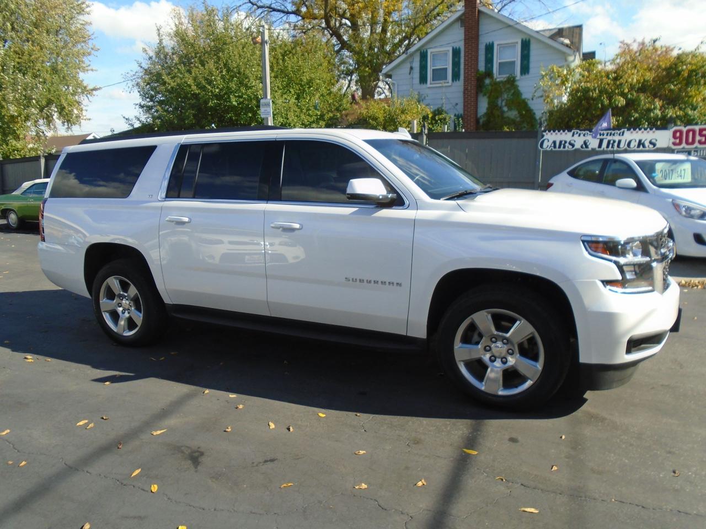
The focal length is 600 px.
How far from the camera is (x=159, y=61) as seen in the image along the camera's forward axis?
26984mm

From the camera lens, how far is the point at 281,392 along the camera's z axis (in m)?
4.64

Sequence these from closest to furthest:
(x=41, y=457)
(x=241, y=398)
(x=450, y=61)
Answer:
(x=41, y=457)
(x=241, y=398)
(x=450, y=61)

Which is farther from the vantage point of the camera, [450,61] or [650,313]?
[450,61]

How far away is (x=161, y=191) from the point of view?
5.43m

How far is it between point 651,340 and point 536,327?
75 centimetres

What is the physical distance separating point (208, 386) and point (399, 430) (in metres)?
1.70

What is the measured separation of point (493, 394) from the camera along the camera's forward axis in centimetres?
412

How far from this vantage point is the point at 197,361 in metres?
5.43

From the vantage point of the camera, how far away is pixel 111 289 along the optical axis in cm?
577

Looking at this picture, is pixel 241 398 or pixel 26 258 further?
pixel 26 258

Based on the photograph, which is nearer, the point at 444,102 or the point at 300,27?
the point at 444,102

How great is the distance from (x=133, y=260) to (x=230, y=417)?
2.18m

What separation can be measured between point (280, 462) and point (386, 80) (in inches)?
1295

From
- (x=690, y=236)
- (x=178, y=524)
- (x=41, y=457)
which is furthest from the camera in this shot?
(x=690, y=236)

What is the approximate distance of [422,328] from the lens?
4.29 m

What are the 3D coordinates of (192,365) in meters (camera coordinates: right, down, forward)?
(-1.42, 0.89, 5.35)

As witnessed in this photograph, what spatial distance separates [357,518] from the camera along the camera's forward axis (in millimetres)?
3014

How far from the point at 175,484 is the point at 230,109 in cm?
1946

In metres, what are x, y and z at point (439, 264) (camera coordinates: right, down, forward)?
(0.59, 0.00, 4.09)

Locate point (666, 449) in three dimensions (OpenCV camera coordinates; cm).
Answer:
(186, 111, 360)

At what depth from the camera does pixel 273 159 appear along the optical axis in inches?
195

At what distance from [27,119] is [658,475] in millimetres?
30239
